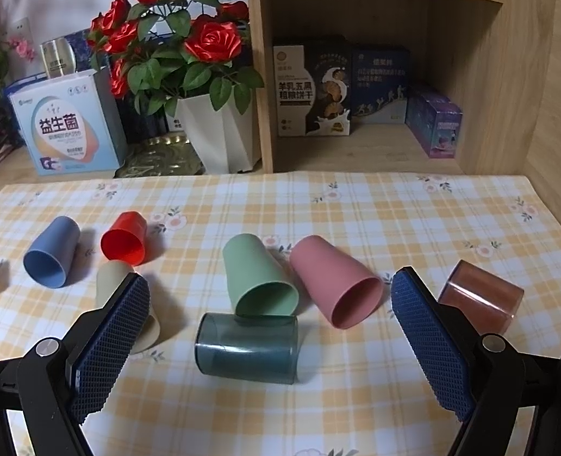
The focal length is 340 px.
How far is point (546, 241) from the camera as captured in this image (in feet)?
1.416

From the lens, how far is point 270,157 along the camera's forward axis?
1.906 feet

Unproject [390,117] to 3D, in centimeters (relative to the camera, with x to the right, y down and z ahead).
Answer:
(28.5, -27.9, 80.2)

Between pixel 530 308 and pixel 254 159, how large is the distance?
0.551 meters

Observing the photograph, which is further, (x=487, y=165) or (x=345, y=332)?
(x=487, y=165)

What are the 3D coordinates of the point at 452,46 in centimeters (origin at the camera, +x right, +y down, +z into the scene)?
(38.3, -38.4, 58.8)

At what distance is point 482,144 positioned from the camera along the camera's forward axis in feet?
1.788

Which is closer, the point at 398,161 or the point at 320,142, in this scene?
the point at 398,161

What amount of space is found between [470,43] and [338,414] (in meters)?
0.662

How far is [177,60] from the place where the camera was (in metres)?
0.434

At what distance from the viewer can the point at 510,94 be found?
0.472 meters

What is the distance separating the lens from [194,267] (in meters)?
0.444

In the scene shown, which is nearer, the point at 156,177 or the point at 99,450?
the point at 99,450

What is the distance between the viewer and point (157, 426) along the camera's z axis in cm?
27.7

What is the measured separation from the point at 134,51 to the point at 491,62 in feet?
1.973

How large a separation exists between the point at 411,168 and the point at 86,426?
2.272 feet

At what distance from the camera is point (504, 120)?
50.8cm

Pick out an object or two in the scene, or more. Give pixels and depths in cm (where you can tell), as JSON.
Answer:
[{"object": "dark teal clear cup", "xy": [247, 349]}, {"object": "green cup", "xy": [260, 277], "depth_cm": 33.8}]
